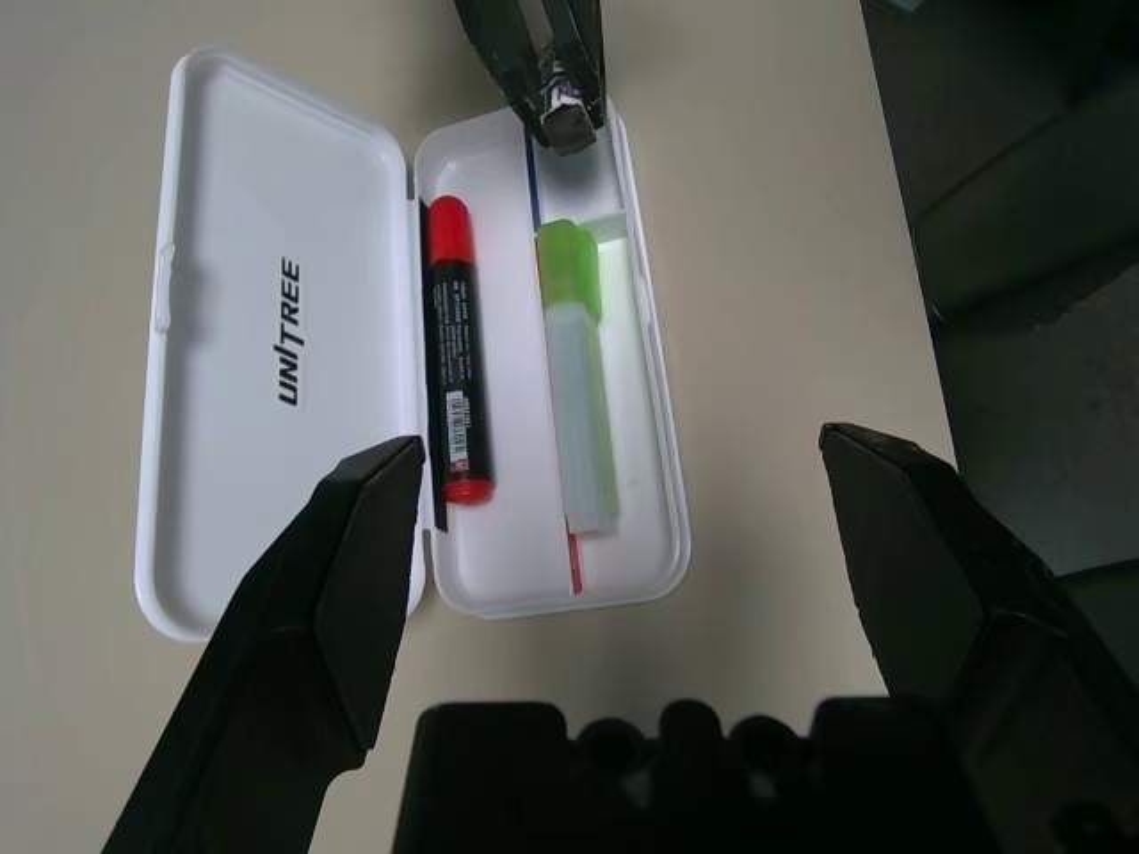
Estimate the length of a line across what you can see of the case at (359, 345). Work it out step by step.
Real size ≈ 16.2 cm
Edge pixels: (148, 345), (659, 345)
Size in pixels = 659 - 148 = 511 px
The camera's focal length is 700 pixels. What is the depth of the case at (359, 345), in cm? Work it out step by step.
Depth = focal length * real size / size in pixels = 700 * 16.2 / 511 = 22.2 cm
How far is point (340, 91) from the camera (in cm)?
32.9
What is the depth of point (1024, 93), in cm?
96.2
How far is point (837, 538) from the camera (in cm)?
22.1
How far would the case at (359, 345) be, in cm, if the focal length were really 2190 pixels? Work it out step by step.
Depth = focal length * real size / size in pixels = 2190 * 16.2 / 511 = 69.4 cm
